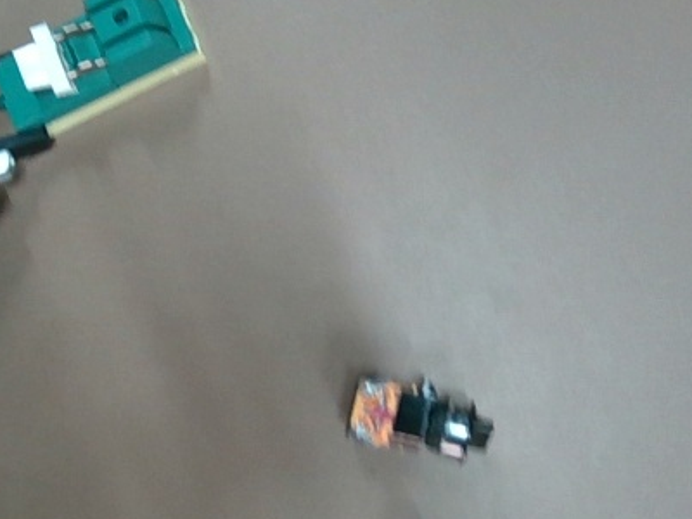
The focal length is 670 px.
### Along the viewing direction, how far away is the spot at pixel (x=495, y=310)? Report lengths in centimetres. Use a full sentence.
Along the camera's viewing axis, the spot at pixel (x=495, y=310) is 39.3 cm out.

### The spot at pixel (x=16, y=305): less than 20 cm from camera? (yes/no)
no

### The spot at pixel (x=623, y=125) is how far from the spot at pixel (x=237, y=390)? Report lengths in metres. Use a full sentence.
In the real scene, the spot at pixel (x=237, y=390) and the spot at pixel (x=623, y=125) are separated by 0.267 m, point to point.

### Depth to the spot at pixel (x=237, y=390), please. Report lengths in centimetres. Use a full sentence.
The depth of the spot at pixel (x=237, y=390) is 39.8 cm.

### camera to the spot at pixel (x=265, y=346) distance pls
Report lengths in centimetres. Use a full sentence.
Looking through the camera, the spot at pixel (x=265, y=346) is about 39.9 cm away.

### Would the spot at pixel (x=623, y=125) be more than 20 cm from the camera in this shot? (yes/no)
yes

